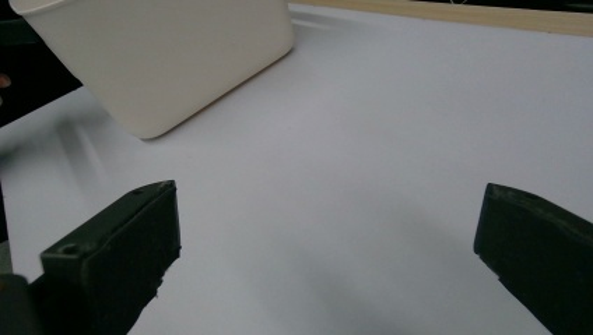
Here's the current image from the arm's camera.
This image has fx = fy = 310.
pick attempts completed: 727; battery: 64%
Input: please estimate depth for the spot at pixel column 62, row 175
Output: Approx. 0.34 m
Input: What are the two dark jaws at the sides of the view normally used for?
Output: Gripping objects
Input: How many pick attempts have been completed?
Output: 727 pick attempts
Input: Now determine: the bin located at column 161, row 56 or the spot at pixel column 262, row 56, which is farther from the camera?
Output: The spot at pixel column 262, row 56
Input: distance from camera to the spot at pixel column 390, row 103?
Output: Approx. 0.28 m
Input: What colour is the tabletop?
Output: White
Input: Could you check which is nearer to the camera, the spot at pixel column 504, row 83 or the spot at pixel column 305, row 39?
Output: The spot at pixel column 504, row 83
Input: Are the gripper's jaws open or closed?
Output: Open
